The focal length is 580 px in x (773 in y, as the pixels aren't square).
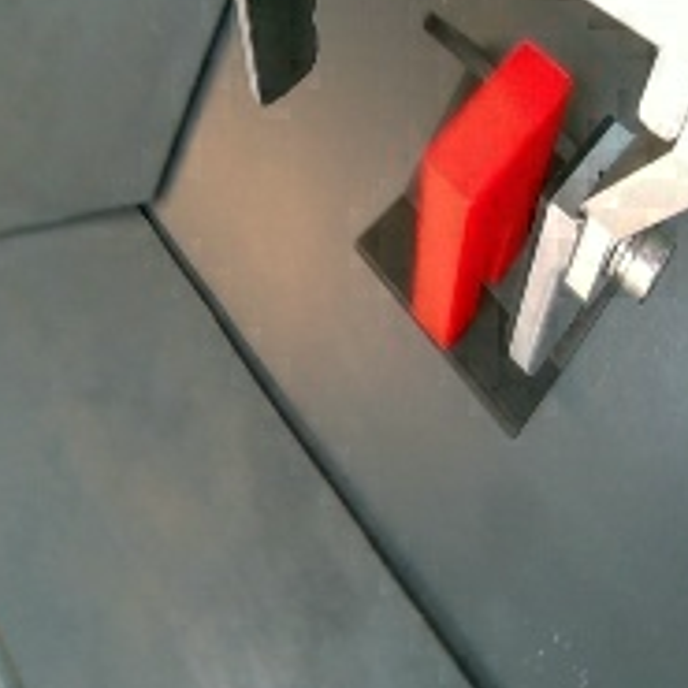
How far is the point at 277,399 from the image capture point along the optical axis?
1.394ft

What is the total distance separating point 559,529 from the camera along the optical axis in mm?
328

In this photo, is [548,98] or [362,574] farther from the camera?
[362,574]

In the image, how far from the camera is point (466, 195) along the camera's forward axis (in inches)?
8.15

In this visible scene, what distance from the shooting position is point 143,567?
1.256ft

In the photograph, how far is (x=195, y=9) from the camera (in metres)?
0.40

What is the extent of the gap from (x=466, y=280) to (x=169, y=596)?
0.25 metres

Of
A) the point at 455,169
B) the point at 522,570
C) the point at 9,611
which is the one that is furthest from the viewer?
the point at 9,611

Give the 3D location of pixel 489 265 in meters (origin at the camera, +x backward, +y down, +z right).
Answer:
(-0.279, -0.029, 0.071)

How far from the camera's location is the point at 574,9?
0.948 feet

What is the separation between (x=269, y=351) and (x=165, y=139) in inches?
5.73

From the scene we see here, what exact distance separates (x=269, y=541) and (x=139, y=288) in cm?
17.7

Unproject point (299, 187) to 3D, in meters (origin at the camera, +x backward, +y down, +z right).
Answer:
(-0.392, -0.080, -0.030)

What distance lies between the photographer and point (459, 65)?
32.4cm

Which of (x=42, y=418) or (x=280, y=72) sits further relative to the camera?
(x=42, y=418)

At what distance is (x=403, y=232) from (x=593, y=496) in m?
0.15

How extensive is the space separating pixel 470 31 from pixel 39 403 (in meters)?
0.34

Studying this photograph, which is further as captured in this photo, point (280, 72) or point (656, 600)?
point (656, 600)

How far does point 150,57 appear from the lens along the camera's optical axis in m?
0.41

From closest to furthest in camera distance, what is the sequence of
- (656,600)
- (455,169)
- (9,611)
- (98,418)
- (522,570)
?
(455,169) < (656,600) < (522,570) < (9,611) < (98,418)

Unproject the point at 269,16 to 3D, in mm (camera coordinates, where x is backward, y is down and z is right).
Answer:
(-148, -64, -19)

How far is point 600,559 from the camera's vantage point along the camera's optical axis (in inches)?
12.53

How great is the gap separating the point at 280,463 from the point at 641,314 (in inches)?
9.28
